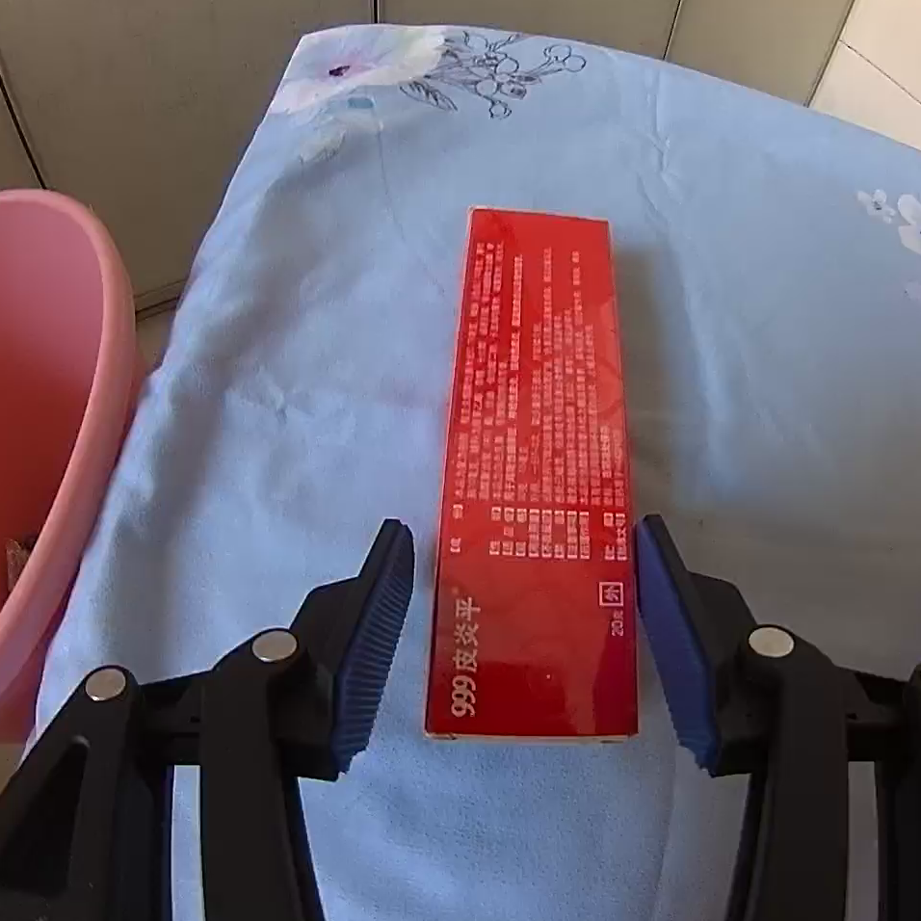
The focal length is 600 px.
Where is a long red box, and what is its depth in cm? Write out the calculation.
Position in the image: (541, 473)
Edge pixels: (443, 472), (629, 476)
Size in pixels = √((629 − 443)² + (476 − 472)²) = 186 px
Actual size ≈ 3.9 cm
Distance from the camera = focal length × actual size ÷ size in pixels = 600 × 3.9 ÷ 186 = 12.6 cm
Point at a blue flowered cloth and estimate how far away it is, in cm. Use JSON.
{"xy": [773, 271], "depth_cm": 20.2}
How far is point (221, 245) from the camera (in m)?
0.170
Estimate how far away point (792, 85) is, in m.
0.851
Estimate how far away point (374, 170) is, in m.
0.195
